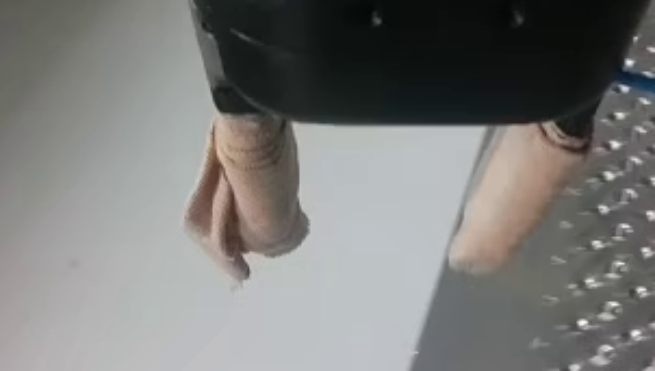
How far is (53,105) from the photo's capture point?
4.966 feet

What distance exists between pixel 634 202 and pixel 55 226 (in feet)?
3.73

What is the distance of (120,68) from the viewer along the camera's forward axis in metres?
1.52

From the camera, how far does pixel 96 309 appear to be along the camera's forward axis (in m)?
1.06

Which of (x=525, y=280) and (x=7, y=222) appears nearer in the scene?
(x=525, y=280)

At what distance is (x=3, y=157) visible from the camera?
144.7cm

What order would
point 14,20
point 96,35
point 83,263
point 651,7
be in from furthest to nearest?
point 14,20
point 96,35
point 83,263
point 651,7

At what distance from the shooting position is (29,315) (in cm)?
110.1

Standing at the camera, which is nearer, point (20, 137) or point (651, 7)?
point (651, 7)

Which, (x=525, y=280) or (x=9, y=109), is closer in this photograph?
(x=525, y=280)

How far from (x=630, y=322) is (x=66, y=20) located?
176.3 centimetres

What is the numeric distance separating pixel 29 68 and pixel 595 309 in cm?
165.3

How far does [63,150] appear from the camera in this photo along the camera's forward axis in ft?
4.55

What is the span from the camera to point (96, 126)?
1.40 m

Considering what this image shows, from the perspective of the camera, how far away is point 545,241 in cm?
29.8

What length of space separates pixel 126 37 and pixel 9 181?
44.5 cm

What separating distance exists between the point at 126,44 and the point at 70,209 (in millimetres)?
505

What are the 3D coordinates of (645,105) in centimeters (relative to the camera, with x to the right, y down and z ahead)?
(16.4, -4.1, 33.5)

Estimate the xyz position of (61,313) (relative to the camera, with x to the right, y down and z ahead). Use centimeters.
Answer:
(-42.5, 20.5, 107.5)

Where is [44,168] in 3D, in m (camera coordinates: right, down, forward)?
(-0.577, -0.035, 1.372)

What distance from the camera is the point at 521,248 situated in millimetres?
299

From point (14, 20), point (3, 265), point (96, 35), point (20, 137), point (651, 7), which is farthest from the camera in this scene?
point (14, 20)
